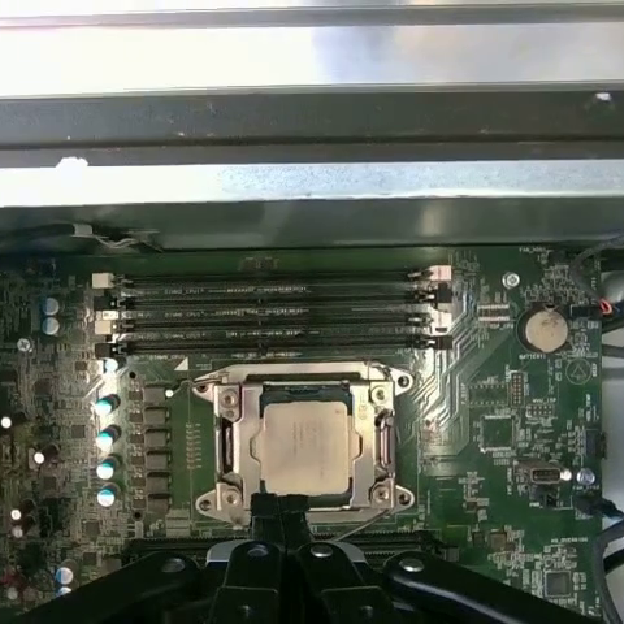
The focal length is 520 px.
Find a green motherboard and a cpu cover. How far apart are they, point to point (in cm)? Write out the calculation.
Green motherboard: at (508, 443), depth ≈ 24.4 cm
Cpu cover: at (242, 449), depth ≈ 23.5 cm
Offset across the image ≈ 12.7 cm
Depth offset = 24.4 − 23.5 = 0.9 cm
Straight-line distance = √(offset across the image² + depth offset²) = √(12.7² + 0.9²) = 12.7 cm
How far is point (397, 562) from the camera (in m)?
0.108
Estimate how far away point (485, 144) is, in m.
0.092
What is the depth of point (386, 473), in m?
0.239
